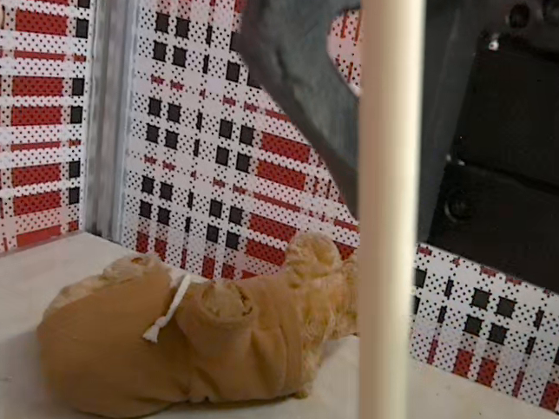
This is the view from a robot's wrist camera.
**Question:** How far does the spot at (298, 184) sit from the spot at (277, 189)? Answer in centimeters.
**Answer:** Around 3.0 cm.

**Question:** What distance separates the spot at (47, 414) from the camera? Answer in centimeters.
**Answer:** Around 46.8 cm.

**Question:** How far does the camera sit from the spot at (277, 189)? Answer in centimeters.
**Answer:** Around 76.4 cm.

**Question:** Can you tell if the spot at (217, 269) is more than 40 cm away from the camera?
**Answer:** Yes.

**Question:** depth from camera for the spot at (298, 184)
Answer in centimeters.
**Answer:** Around 75.0 cm.

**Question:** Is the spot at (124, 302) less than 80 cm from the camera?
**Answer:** Yes.

